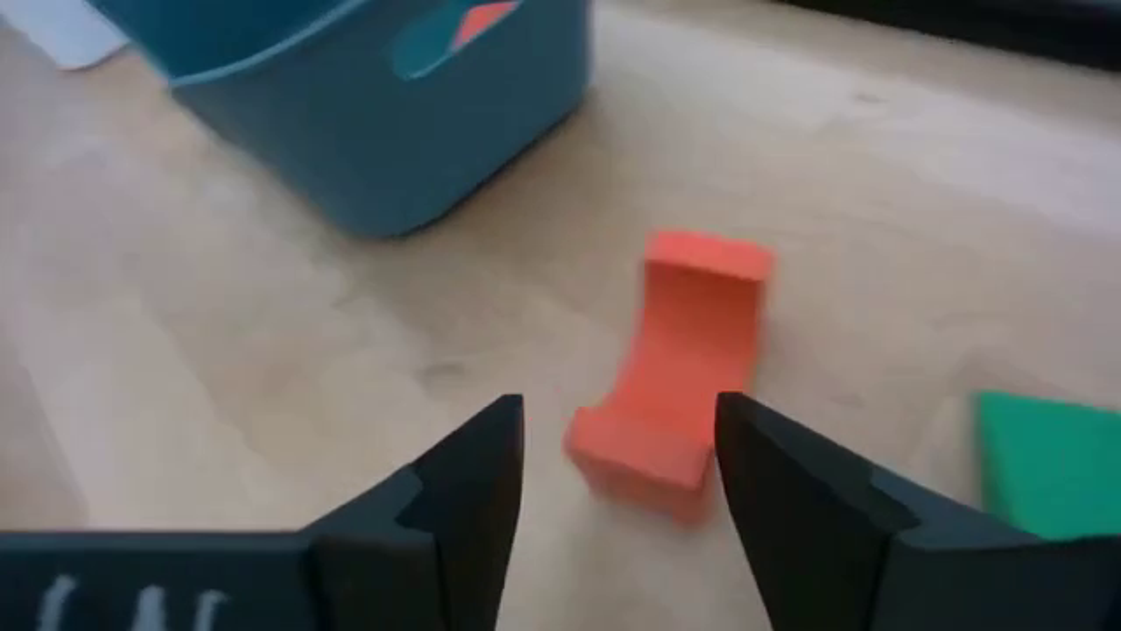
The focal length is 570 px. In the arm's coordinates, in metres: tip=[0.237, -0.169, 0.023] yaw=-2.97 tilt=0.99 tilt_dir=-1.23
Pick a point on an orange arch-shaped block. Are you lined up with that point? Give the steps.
Orange arch-shaped block: pixel (675, 389)
Going straight down, the gripper lands at: (621, 428)
Error right in the picture ≈ 0.011 m
Error up in the picture ≈ 0.015 m
Picture right, in the arm's axes = (cos(yaw), sin(yaw)) = (cos(-2.97), sin(-2.97)) = (-0.985, -0.171)
Picture up, in the arm's axes = (-sin(yaw), cos(yaw)) = (0.171, -0.985)
Move = error right × picture right + error up × picture up = 0.011 × (-0.985, -0.171) + 0.015 × (0.171, -0.985) = (-0.008, -0.017) m
New position = tip + move = (0.237, -0.169) + (-0.008, -0.017) = (0.229, -0.186) m
Length of the move = √((-0.008)² + (-0.017)²) = 0.019 m
Lined up (within 0.02 m)? 0.019 < 0.02, so yes
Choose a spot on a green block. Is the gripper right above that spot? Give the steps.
Green block: pixel (1051, 460)
Going straight down, the gripper lands at: (621, 428)
Error right in the picture ≈ 0.081 m
Error up in the picture ≈ -0.007 m
Picture right, in the arm's axes = (cos(yaw), sin(yaw)) = (cos(-2.97), sin(-2.97)) = (-0.985, -0.171)
Picture up, in the arm's axes = (-sin(yaw), cos(yaw)) = (0.171, -0.985)
Move = error right × picture right + error up × picture up = 0.081 × (-0.985, -0.171) + (-0.007) × (0.171, -0.985) = (-0.081, -0.007) m
New position = tip + move = (0.237, -0.169) + (-0.081, -0.007) = (0.156, -0.176) m
Length of the move = √((-0.081)² + (-0.007)²) = 0.081 m
Lined up (within 0.02 m)? 0.081 ≥ 0.02, so no
